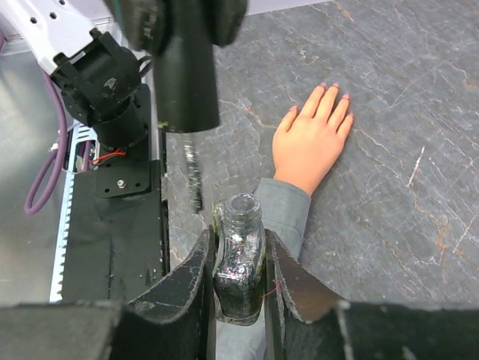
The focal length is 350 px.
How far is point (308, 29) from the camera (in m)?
0.586
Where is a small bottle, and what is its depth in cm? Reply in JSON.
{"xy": [238, 271], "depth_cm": 10.9}
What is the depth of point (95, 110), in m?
0.378
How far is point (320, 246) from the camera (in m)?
0.386
